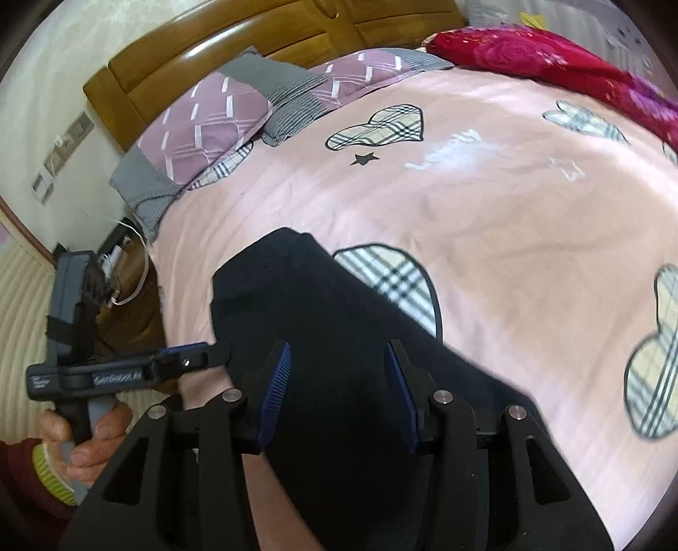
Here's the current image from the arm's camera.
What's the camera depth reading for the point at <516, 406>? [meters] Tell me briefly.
Looks like 0.064 metres.
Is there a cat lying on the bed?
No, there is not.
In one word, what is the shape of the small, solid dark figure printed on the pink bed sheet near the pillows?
Star
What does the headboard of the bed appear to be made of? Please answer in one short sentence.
The headboard appears to be made of wood.
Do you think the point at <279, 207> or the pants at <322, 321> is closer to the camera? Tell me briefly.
Going with the pants at <322, 321>.
